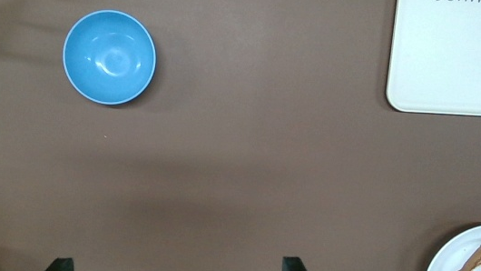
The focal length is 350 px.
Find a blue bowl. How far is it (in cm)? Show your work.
Location: (109, 49)
Opposite edges: (109, 10), (109, 104)
Size in the image = 104 - 10 = 94 px
Physical size: about 13.6 cm
Depth = focal length * physical size / size in the image = 350 * 13.6 / 94 = 50.6 cm
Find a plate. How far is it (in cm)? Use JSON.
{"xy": [439, 65], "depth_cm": 56.2}
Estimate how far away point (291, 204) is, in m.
0.591
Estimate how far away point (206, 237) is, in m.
0.596
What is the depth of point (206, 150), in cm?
57.7
